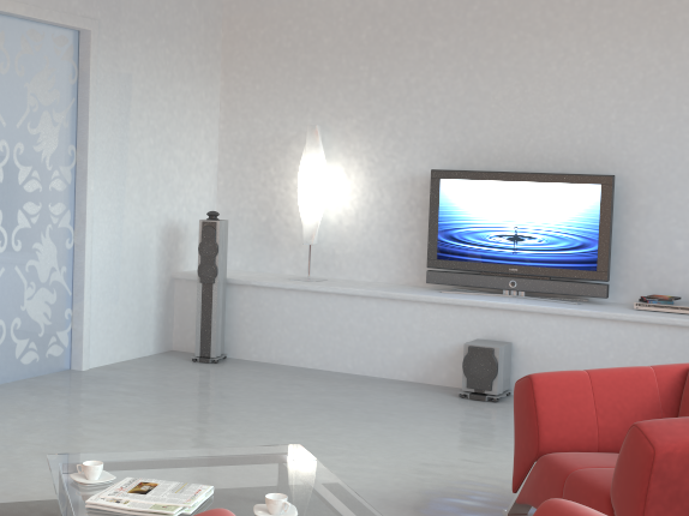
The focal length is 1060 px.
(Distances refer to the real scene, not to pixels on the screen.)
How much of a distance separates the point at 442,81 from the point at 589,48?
1.15 m

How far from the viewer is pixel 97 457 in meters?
4.36

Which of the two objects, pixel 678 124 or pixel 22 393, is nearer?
pixel 22 393

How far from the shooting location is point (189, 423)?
628 centimetres

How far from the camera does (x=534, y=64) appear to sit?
7981mm

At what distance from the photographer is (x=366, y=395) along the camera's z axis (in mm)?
7318

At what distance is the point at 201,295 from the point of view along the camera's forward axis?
27.1 ft

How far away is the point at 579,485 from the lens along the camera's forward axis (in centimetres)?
406

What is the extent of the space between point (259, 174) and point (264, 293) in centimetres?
119

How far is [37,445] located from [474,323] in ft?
10.9

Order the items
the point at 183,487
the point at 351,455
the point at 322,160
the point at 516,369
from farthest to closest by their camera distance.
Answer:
1. the point at 322,160
2. the point at 516,369
3. the point at 351,455
4. the point at 183,487

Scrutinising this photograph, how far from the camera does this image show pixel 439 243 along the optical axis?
812 centimetres

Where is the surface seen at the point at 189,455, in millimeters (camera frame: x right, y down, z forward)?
(-653, 828, 4463)

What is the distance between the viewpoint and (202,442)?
19.2 feet

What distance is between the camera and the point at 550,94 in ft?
26.1

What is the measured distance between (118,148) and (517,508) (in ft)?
14.7

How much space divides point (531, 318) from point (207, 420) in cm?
246

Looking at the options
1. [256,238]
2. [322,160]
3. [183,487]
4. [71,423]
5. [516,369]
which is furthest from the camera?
[256,238]

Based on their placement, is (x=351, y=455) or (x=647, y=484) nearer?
(x=647, y=484)

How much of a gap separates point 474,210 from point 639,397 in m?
3.53

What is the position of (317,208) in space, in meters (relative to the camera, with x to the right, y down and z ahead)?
(-0.22, -0.40, 8.44)

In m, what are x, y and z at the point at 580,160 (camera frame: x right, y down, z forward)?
(1.73, -0.72, 7.88)

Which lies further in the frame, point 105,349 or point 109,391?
point 105,349
